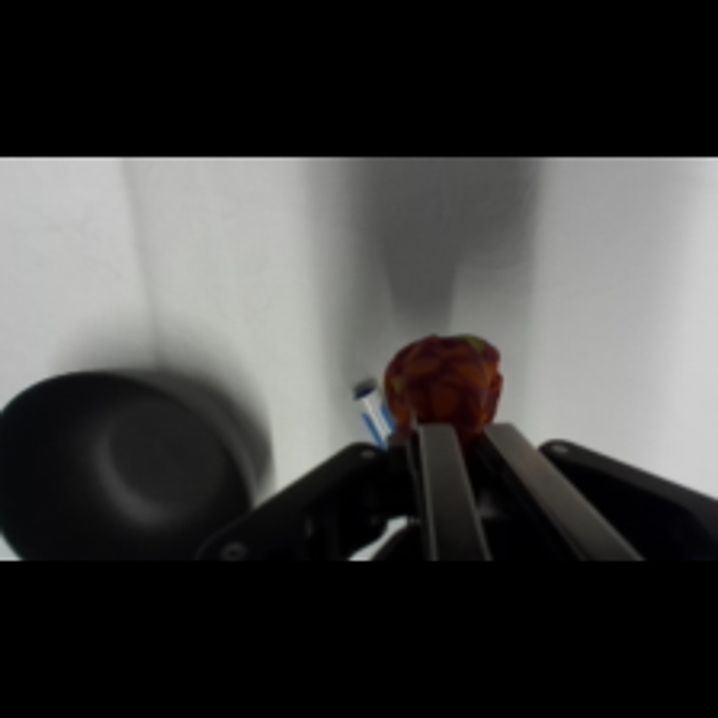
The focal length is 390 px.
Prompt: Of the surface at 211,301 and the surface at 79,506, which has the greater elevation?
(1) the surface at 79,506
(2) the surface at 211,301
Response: (1) the surface at 79,506

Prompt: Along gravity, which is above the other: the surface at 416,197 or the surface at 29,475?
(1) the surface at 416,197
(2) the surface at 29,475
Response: (2) the surface at 29,475

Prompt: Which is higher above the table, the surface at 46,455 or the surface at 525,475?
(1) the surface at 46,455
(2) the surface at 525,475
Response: (2) the surface at 525,475

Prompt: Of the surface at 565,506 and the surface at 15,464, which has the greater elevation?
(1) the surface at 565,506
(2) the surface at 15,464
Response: (1) the surface at 565,506

